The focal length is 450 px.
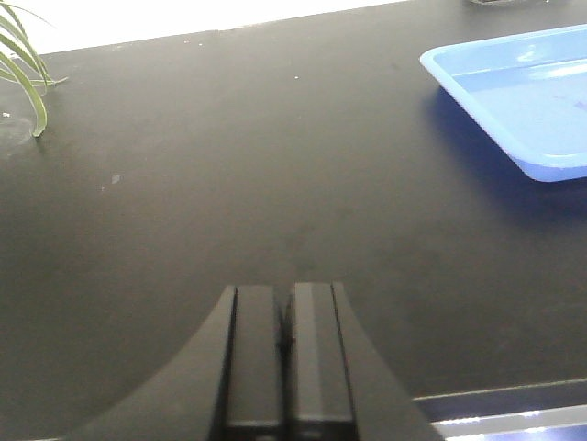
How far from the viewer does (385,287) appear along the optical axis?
0.28 metres

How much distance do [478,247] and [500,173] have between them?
89mm

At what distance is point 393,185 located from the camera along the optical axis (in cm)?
36.2

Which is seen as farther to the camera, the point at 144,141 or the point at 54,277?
the point at 144,141

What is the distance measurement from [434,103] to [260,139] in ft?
0.59

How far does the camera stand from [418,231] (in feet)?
1.03

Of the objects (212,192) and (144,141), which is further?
(144,141)

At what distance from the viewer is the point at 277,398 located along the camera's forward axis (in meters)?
0.08

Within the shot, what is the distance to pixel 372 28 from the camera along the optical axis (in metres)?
0.69

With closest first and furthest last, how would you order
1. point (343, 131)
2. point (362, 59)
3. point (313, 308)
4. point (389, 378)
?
point (389, 378) < point (313, 308) < point (343, 131) < point (362, 59)

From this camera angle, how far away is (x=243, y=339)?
93 mm

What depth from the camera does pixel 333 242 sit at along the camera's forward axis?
317 millimetres

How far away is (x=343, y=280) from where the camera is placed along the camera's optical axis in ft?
0.94

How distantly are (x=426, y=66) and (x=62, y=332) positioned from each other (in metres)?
0.41

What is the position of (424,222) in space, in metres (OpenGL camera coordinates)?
(0.097, -0.015, -0.321)

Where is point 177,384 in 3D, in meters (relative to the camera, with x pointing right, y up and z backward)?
(-0.018, -0.030, -0.075)

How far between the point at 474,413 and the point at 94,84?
2.029 ft

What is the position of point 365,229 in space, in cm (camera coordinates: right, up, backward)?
(5.7, -2.0, -32.3)

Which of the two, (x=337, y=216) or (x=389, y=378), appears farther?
(x=337, y=216)

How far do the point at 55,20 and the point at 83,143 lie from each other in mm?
463

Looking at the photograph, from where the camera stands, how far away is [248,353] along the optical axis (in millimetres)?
89

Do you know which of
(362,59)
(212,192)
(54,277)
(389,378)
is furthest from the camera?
(362,59)

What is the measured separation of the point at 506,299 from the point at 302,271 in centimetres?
12.1
